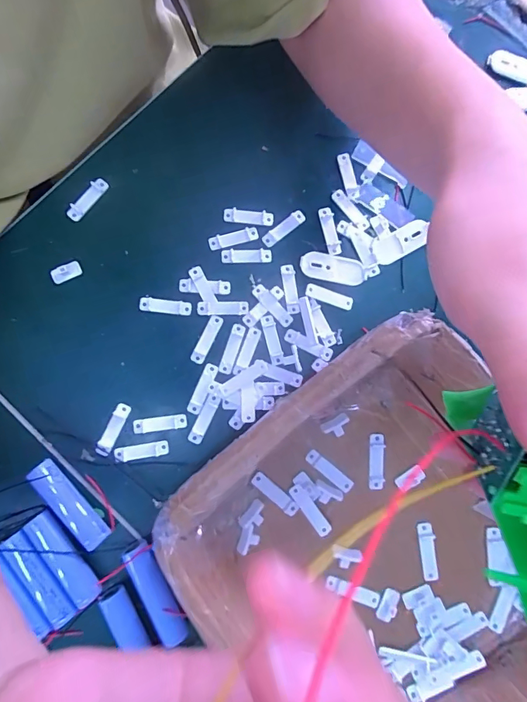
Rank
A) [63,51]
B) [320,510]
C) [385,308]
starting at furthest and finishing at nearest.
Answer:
1. [385,308]
2. [320,510]
3. [63,51]

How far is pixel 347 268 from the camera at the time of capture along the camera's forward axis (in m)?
0.33

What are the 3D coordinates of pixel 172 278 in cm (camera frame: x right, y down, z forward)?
(-6.8, -5.4, 31.7)

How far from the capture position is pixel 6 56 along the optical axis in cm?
21.6

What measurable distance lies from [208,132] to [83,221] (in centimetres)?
12.6

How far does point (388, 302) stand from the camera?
33.2 cm

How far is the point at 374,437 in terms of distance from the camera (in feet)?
1.01

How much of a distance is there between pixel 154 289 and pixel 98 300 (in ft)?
0.14

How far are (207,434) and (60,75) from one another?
0.815 ft

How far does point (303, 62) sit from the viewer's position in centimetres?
29.3

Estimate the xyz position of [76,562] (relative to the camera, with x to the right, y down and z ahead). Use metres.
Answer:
(-0.124, 0.140, 0.291)

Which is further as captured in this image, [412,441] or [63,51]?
[412,441]

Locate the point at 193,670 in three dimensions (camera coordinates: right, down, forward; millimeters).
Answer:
(-19, 86, 121)

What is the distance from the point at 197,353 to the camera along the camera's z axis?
0.31 metres

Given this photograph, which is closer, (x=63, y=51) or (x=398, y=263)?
(x=63, y=51)

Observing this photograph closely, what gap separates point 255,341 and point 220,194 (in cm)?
12.6

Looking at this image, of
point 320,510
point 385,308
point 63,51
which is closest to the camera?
point 63,51

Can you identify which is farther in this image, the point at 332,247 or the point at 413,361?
the point at 332,247

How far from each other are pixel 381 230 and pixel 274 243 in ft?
0.27

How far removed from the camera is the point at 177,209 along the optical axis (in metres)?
0.34

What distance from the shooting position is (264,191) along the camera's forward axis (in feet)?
1.12

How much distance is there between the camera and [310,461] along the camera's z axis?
0.30 m

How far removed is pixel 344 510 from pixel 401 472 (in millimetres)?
47
